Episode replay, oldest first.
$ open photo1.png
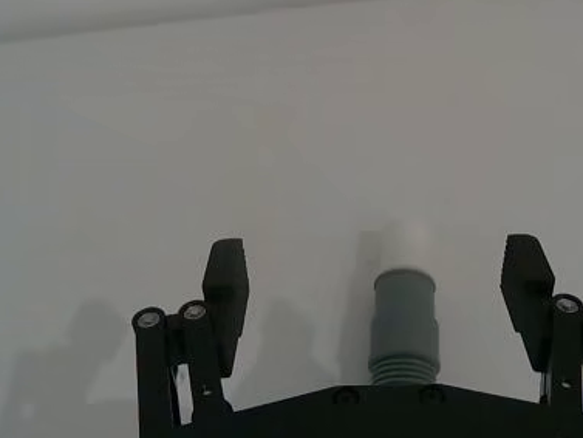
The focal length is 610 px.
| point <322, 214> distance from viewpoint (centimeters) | 30 |
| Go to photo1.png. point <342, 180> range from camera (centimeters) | 31 |
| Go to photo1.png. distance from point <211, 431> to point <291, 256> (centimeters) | 17 |
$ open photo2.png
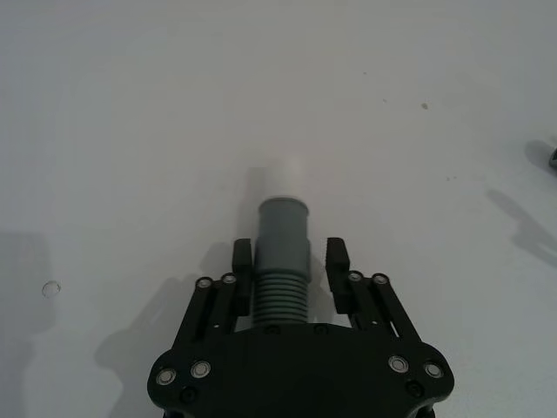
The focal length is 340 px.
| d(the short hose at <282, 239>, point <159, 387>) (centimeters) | 8 |
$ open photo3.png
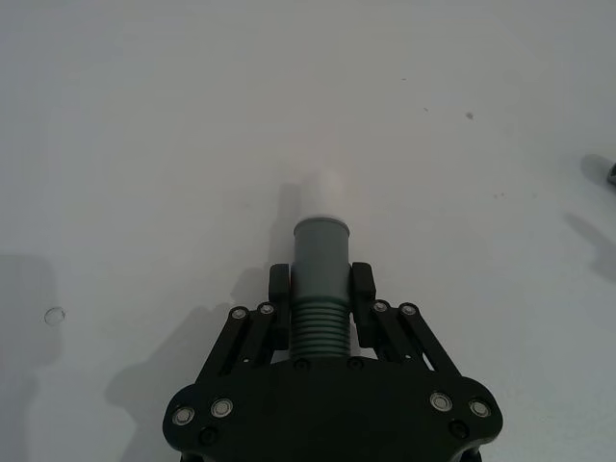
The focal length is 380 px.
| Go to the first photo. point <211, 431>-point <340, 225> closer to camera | point <211, 431> |
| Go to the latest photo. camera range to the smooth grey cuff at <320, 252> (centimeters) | 16 |
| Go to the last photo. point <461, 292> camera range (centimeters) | 18 |
